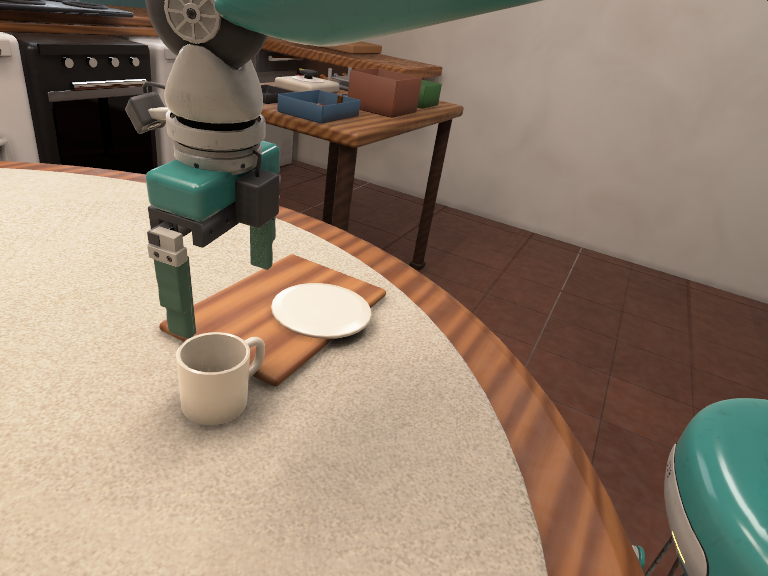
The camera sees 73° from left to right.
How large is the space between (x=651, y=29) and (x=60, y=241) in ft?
9.982

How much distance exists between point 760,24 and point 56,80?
3.337 m

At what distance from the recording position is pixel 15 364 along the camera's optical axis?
60.3cm

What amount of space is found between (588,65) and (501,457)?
298.7cm

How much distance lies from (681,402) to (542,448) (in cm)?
173.2

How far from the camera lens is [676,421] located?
6.308 ft

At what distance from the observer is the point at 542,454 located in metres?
0.619

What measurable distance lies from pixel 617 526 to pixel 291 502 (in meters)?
0.349

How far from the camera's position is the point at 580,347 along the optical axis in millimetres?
2281

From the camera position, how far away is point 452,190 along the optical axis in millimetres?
3631

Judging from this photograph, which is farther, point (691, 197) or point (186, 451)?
point (691, 197)

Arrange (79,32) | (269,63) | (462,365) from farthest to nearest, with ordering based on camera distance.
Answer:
1. (269,63)
2. (79,32)
3. (462,365)

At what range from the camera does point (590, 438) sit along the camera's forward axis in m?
1.773

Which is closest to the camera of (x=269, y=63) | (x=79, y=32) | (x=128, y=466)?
(x=128, y=466)

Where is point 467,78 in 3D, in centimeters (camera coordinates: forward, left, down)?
(330.0, -53.6, -134.4)

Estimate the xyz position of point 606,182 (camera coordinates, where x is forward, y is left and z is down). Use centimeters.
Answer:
(315.2, -136.3, -64.6)

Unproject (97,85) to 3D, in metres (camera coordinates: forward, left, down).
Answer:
(2.316, 1.290, -0.912)

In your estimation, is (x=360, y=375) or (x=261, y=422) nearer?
(x=261, y=422)

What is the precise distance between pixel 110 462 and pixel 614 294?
276.8 cm

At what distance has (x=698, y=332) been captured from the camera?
2565mm

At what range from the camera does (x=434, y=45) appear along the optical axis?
3318 mm

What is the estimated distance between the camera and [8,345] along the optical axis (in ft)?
2.065

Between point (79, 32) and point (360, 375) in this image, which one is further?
point (79, 32)
